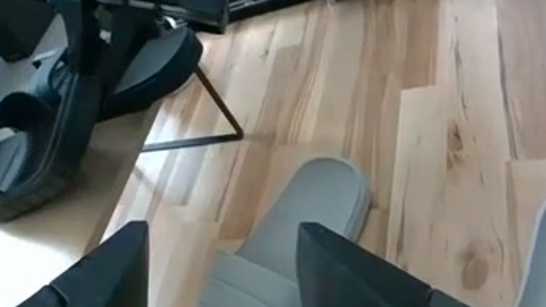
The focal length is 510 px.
Comparing pixel (54, 230) and pixel (233, 87), the more distant object is pixel (233, 87).
The camera sees pixel (504, 90) at a depth of 51cm.
Depth comparison of pixel (481, 68) and pixel (21, 64): the farther is pixel (21, 64).
Between pixel (147, 117) and pixel (10, 76), the one that comes first in depth is pixel (147, 117).
